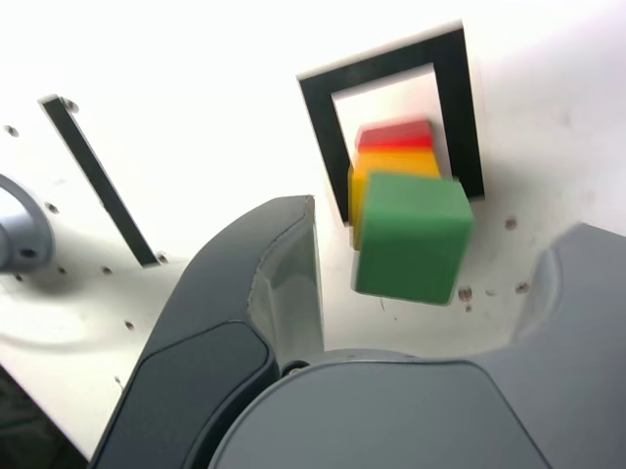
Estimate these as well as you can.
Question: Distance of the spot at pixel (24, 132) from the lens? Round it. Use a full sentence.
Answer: Along the camera's viewing axis, the spot at pixel (24, 132) is 12 inches out.

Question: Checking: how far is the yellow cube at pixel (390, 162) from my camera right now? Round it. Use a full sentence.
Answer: The yellow cube at pixel (390, 162) appears at a camera distance of 8 inches.

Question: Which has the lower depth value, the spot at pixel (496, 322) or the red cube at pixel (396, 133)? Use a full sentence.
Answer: Of the red cube at pixel (396, 133) and the spot at pixel (496, 322), the one nearer the lens is the red cube at pixel (396, 133).

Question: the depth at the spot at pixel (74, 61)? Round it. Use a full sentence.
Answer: By my estimate, the spot at pixel (74, 61) is 10 inches from the camera.

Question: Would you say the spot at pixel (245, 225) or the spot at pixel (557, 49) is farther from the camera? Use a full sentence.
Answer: Between the spot at pixel (557, 49) and the spot at pixel (245, 225), the one that lies farther from the camera is the spot at pixel (557, 49).

